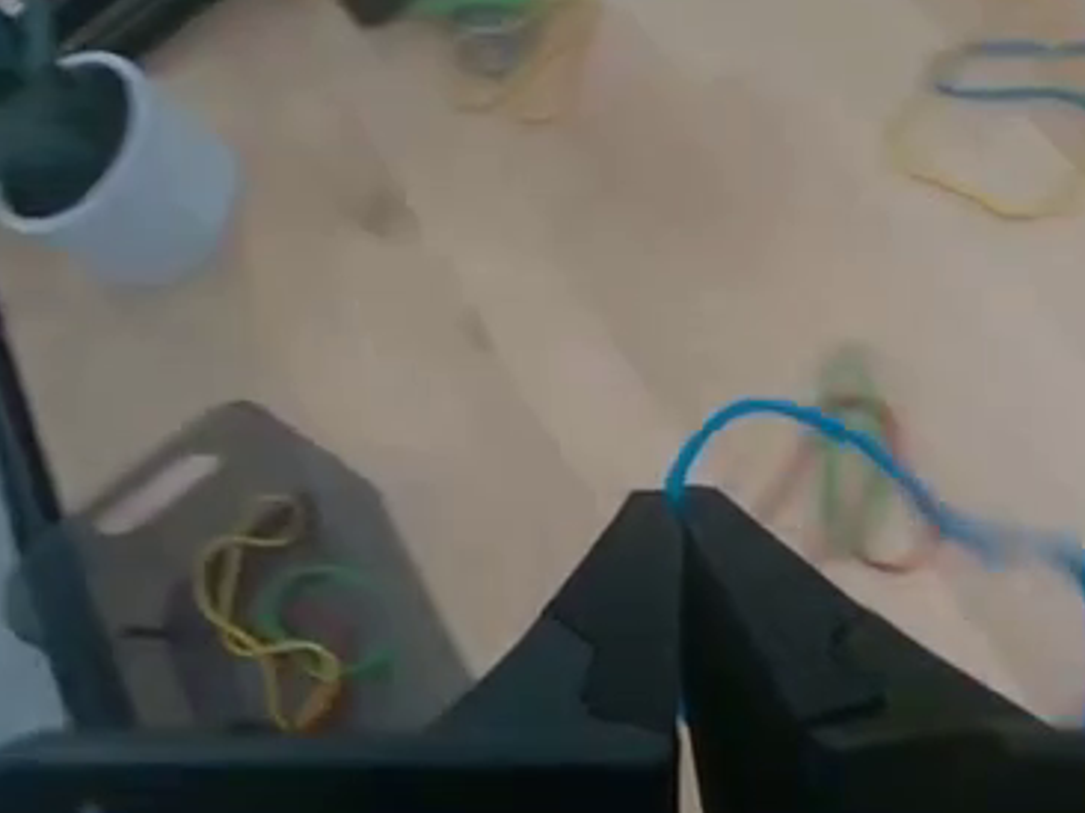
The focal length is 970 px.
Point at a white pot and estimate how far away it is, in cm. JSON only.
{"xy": [140, 229], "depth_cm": 46.1}
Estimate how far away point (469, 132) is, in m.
0.471
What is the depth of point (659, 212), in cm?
42.6
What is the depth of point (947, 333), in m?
0.372
